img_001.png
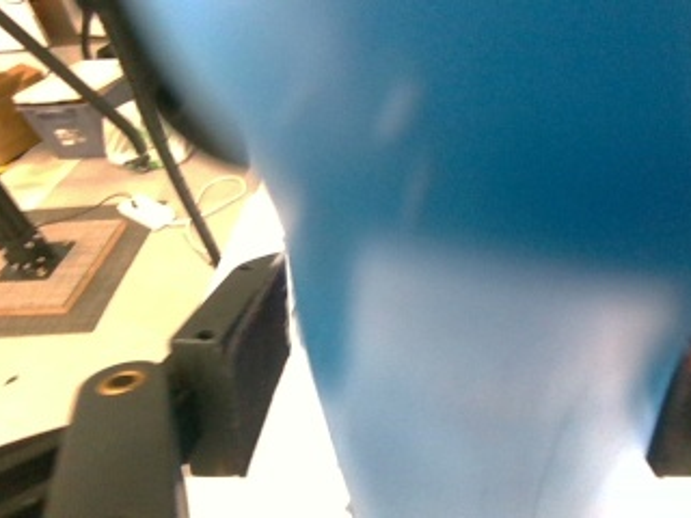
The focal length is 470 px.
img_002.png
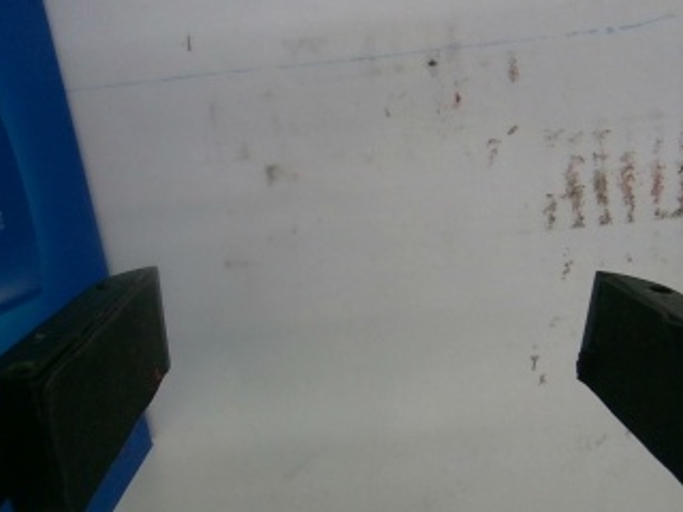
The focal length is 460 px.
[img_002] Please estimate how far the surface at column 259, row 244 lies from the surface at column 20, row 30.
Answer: 0.4 ft.
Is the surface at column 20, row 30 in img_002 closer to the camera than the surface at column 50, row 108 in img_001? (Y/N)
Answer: Y.
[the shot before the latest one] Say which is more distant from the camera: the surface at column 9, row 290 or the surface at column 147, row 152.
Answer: The surface at column 147, row 152.
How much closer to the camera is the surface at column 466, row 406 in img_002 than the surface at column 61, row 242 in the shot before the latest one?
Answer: 4.2 ft.
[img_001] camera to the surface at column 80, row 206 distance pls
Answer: 5.3 ft.
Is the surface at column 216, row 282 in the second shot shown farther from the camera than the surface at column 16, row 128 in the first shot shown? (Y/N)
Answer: N.
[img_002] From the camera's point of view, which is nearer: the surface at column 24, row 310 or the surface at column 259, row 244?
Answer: The surface at column 24, row 310.
